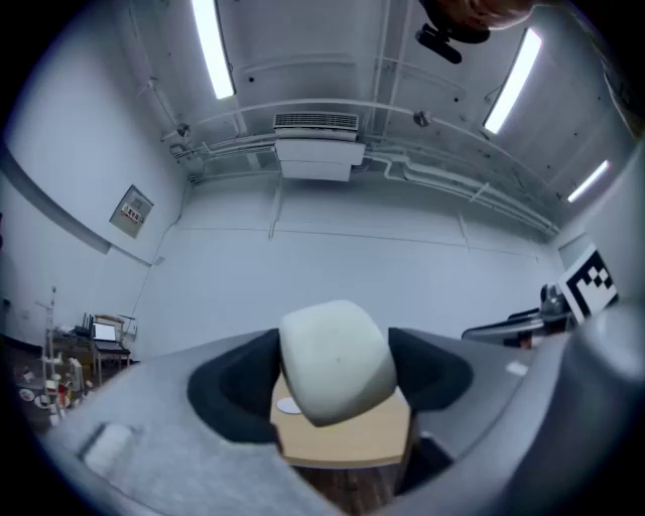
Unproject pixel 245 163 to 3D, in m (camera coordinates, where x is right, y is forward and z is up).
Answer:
(-1.191, 1.898, 1.391)

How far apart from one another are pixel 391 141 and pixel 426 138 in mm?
571

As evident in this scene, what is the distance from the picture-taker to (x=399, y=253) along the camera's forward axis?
61.58 inches

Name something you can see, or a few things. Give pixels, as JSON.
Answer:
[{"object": "white block", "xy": [336, 361]}]

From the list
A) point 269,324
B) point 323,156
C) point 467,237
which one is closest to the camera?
point 269,324

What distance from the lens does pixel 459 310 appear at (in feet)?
4.278

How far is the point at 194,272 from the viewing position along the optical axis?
4.769ft

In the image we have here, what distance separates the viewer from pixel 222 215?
1763 millimetres

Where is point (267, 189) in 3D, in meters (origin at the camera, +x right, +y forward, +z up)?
(-0.798, 1.918, 0.928)

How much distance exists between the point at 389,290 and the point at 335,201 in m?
1.232

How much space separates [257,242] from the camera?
160.5cm

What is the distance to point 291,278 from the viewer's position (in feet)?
4.763

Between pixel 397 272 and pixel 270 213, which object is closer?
pixel 397 272

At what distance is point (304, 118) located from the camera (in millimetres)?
1144

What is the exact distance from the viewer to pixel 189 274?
1.443 metres

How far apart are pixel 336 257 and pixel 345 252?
0.366ft

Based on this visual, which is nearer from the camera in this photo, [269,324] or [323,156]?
[269,324]

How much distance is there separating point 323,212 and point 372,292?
106.7 centimetres
